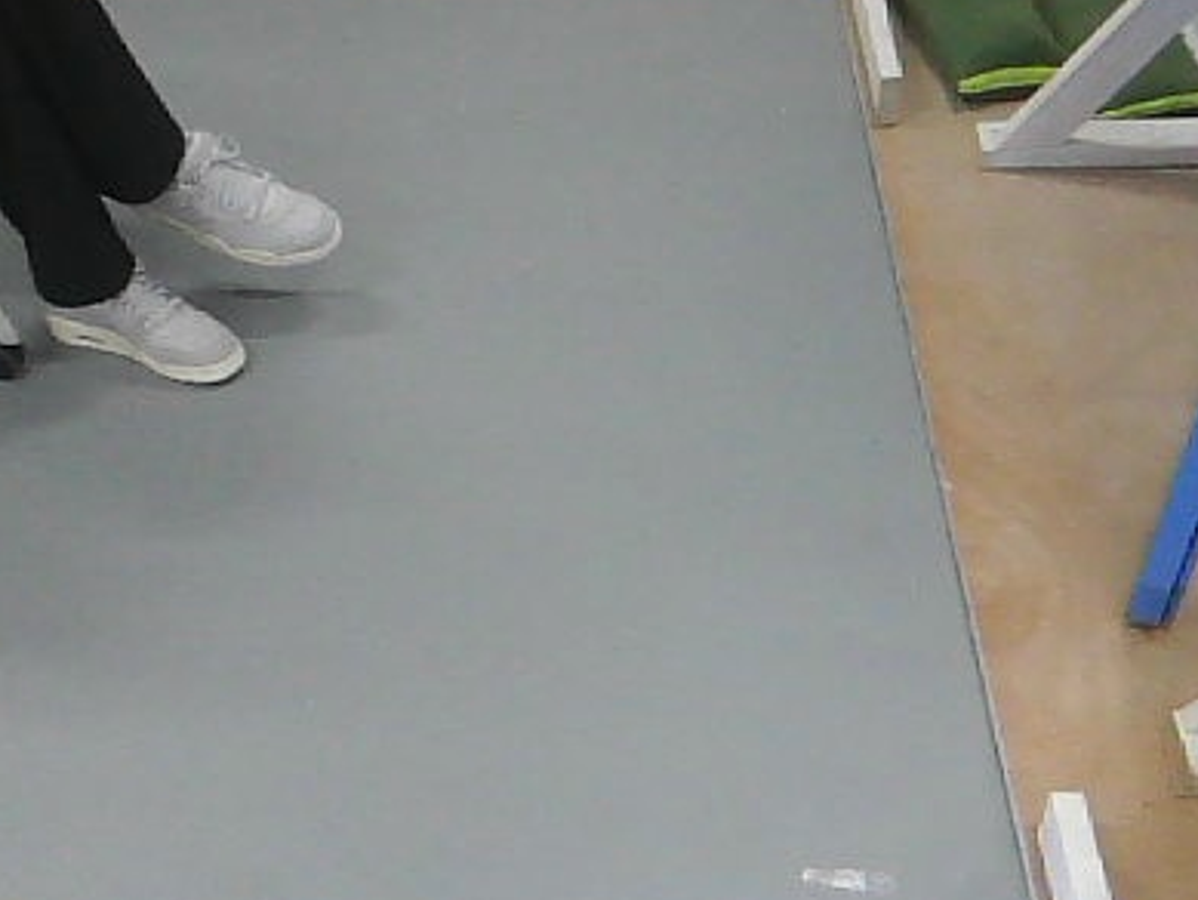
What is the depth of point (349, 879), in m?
1.494
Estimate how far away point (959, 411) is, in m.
1.904
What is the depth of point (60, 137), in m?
1.773
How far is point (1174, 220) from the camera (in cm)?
220.0
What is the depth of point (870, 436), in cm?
191.2
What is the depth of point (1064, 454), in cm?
184.3
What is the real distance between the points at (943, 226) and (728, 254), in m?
0.313
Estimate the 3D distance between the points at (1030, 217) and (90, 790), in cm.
149.0
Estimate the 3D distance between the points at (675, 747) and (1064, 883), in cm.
41.5
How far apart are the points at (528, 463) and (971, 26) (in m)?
1.082
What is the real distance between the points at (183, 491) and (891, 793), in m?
0.950
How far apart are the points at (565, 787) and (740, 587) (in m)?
0.337
